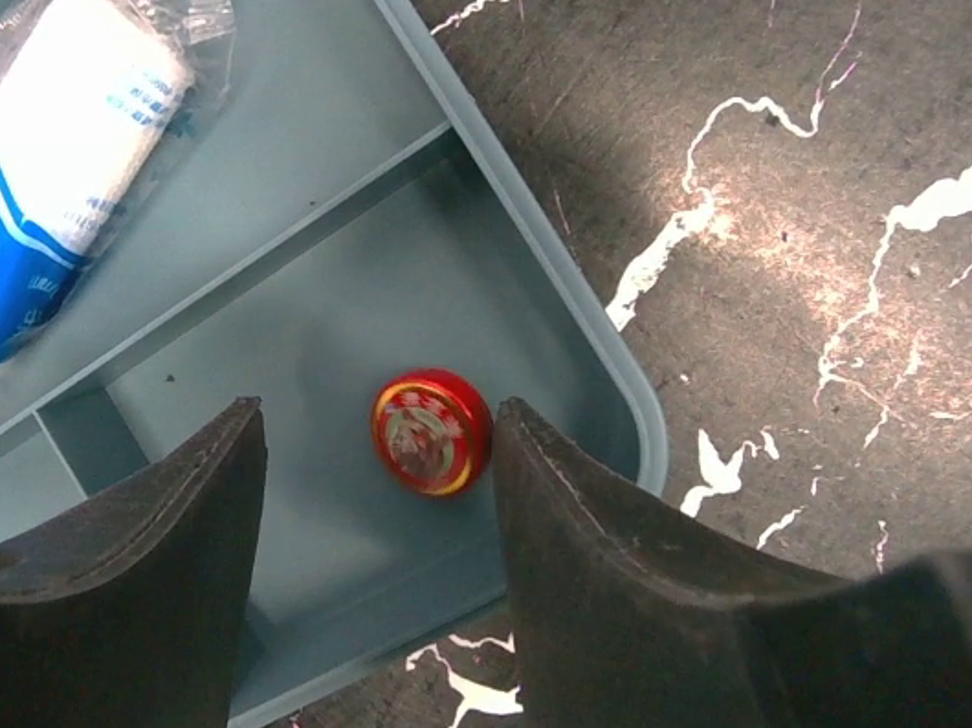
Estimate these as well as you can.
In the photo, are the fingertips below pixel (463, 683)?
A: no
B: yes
A

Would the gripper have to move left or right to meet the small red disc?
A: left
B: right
B

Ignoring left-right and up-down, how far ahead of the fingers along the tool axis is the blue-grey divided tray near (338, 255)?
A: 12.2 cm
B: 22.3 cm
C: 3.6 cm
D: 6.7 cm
C

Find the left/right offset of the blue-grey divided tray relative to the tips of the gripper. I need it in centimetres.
Left by 0.8 cm

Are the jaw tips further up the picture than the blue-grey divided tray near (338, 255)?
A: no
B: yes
A

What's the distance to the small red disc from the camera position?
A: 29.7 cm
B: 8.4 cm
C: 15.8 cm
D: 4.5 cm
C

